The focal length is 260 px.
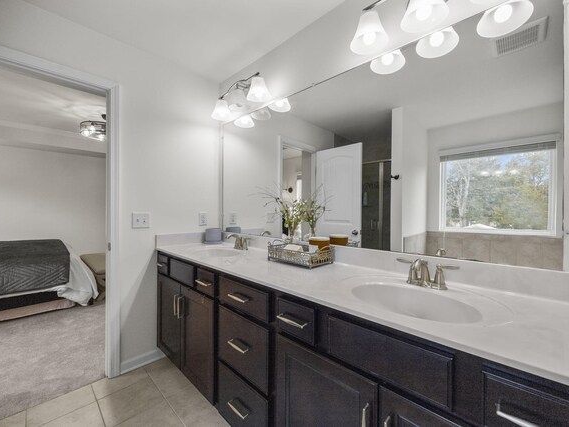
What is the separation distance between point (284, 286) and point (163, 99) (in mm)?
1883

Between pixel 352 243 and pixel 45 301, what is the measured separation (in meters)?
3.49

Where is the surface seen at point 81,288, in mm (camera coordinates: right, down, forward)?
(-2349, 874, 3114)

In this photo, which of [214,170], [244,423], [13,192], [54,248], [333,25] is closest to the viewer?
[244,423]

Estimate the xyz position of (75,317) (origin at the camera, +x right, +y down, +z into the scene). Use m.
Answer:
(-2.24, 1.12, 2.88)

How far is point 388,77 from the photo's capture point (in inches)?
51.6

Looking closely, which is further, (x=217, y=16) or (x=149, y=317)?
(x=149, y=317)

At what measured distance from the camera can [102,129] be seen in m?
3.37

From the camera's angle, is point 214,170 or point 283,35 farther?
point 214,170

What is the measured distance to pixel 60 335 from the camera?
8.14ft

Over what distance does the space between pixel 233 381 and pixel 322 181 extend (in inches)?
47.3

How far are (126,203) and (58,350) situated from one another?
1.44 metres

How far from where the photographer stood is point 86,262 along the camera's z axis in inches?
149

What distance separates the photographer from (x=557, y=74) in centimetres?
86

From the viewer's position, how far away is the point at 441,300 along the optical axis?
95cm

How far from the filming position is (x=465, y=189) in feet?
3.48

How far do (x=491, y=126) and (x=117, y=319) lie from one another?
2.48 meters

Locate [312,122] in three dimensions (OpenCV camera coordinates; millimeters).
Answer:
(195, -611, 1714)

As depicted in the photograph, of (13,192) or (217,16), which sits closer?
(217,16)

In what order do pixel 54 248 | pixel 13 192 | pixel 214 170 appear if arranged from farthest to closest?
pixel 13 192, pixel 54 248, pixel 214 170

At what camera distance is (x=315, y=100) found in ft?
5.47

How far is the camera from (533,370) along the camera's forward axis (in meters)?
0.49

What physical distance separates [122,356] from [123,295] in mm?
439
